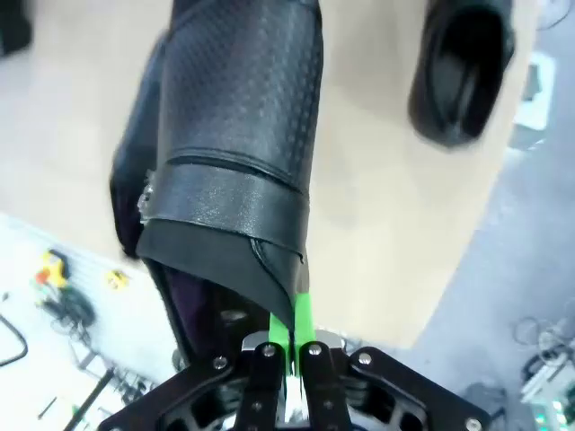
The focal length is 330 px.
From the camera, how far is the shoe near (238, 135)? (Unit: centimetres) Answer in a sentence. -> Measured from the camera, the shoe near (238, 135) is 10.6 cm away.
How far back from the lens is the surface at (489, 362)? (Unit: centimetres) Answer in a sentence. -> Seen from the camera, the surface at (489, 362) lies at a depth of 151.2 cm.
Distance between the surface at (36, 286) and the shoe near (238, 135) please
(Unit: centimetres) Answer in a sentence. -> The shoe near (238, 135) lies at a distance from the surface at (36, 286) of about 101.1 cm.
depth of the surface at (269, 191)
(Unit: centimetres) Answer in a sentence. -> The camera is separated from the surface at (269, 191) by 10.9 cm.
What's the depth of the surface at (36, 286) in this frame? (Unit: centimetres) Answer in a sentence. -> The distance between the lens and the surface at (36, 286) is 75.9 cm.
